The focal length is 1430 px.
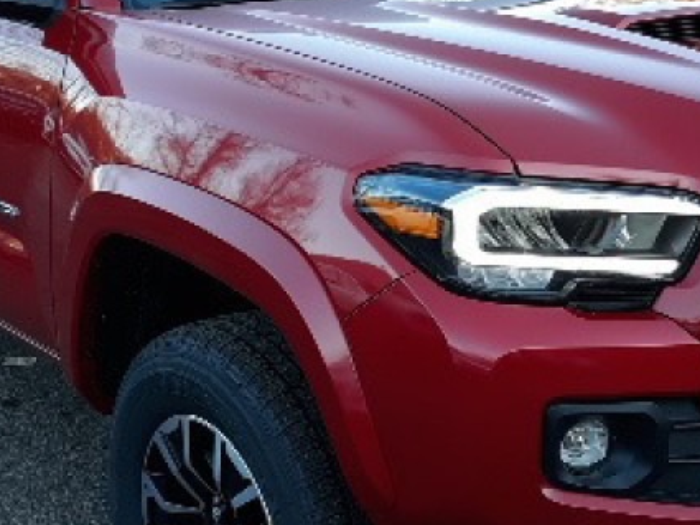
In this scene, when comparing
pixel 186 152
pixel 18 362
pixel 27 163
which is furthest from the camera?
pixel 18 362

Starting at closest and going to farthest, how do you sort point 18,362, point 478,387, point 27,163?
point 478,387 → point 27,163 → point 18,362

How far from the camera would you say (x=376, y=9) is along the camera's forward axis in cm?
318

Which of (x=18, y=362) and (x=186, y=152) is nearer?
(x=186, y=152)

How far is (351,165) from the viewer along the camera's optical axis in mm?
2395

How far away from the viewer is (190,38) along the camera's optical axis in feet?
9.55

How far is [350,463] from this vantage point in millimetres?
2373

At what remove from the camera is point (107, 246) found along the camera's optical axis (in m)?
3.03

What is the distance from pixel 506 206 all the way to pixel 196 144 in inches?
27.9

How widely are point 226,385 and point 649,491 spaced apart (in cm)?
78

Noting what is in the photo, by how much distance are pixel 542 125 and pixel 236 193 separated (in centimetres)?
57

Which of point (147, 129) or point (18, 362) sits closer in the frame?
point (147, 129)

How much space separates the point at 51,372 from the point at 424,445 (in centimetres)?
288

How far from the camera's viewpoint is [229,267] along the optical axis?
2.57m

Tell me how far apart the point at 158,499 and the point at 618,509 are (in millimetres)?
1099

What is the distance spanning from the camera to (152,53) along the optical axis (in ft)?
9.63

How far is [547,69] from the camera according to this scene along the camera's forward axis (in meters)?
2.59

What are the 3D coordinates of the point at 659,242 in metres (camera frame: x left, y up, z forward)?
(-0.50, 0.03, 2.29)

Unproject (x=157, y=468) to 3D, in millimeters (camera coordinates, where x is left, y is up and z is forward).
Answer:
(396, -422, 2967)

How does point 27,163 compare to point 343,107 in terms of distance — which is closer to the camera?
point 343,107

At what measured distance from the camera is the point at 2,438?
438cm

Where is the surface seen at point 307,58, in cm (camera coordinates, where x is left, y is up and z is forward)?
(8, 39, 270)

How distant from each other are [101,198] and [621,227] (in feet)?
3.72
